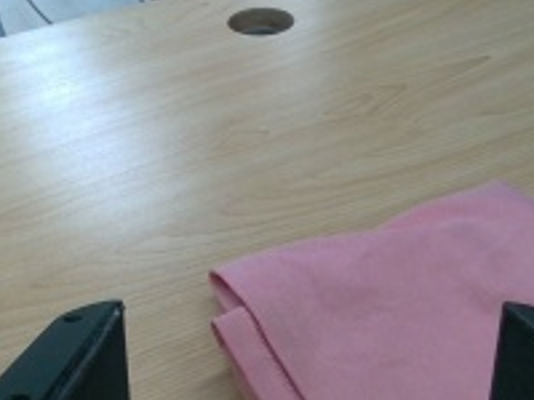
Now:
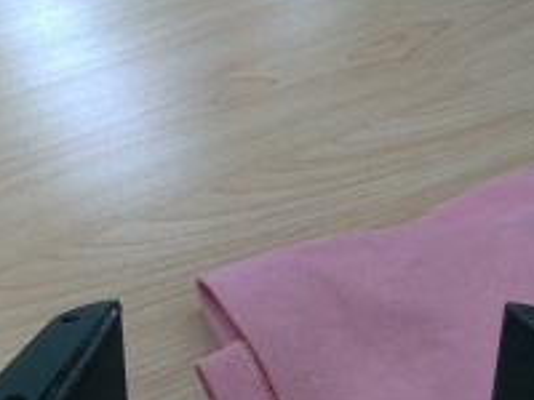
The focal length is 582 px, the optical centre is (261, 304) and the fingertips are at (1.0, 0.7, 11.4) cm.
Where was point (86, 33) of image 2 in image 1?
[116, 97]
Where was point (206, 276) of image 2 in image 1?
[217, 268]
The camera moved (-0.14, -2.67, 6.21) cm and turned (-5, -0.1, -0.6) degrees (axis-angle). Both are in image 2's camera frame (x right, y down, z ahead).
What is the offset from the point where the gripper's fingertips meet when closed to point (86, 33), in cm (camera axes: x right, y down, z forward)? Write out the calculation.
Match in image 1: (116, 97)
Lens distortion: small
Corrected for the turn = (116, 97) rotated by (5, 0.1, 0.6) degrees = (114, 36)
Disparity in x = 114 - 86 = 28 px
Pixels from centre = 114 - 261 = -147 px
Depth = (focal length × move right - pixels from centre × move ahead) / disparity = (582 × (-0.14) - (-147) × 6.21) / 28 = (-81.48 - (-912.87)) / 28 = 831.39 / 28 = 29.7 cm
Right of the camera ≈ -9.0 cm
Down from the camera ≈ -14.0 cm
From the fingertips = (right, down, depth) - fingertips = (-9.0, -14.0, 29.7) - (1.0, 0.7, 11.4) = (-10.0, -14.7, 18.3) cm
Is that point where the fingertips would close? no
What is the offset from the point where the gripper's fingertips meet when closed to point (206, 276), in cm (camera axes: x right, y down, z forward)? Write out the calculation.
Match in image 1: (217, 268)
Lens distortion: small
Corrected for the turn = (217, 268) rotated by (5, 0.1, 0.6) degrees = (218, 216)
Disparity in y = 216 - 276 = -60 px
Pixels from centre = 216 - 304 = -88 px
Depth = (focal length × move down - pixels from centre × move ahead) / disparity = (582 × (-2.67) - (-88) × 6.21) / (-60) = (-1553.94 - (-546.48)) / (-60) = -1007.46 / (-60) = 16.8 cm
Right of the camera = (x - centre x) × depth / focal length = (206 - 261) × 16.8 / 582 = -1.6 cm
Down from the camera = (y - centre y) × depth / focal length = (276 - 304) × 16.8 / 582 = -0.8 cm
From the fingertips = (right, down, depth) - fingertips = (-1.6, -0.8, 16.8) - (1.0, 0.7, 11.4) = (-2.6, -1.5, 5.4) cm
Is that point where the fingertips would close? no
